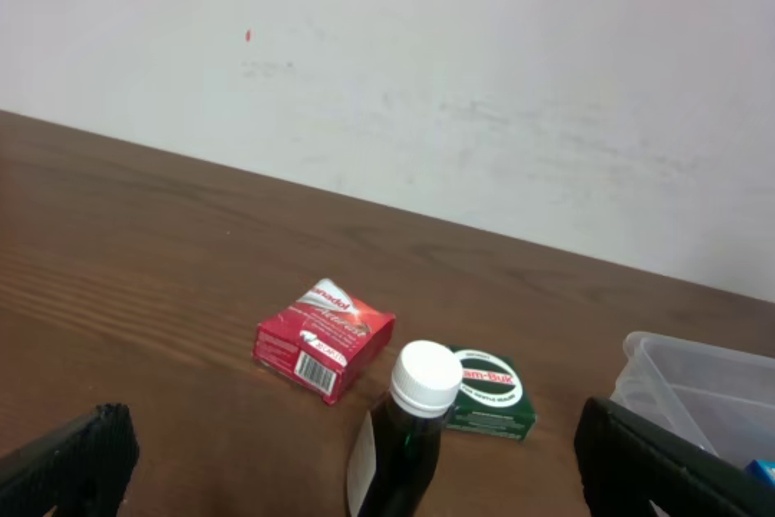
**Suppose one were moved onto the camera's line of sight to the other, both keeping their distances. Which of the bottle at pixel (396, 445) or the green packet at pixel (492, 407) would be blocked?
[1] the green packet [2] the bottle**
1

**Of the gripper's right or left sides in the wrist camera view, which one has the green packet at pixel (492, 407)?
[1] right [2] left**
1

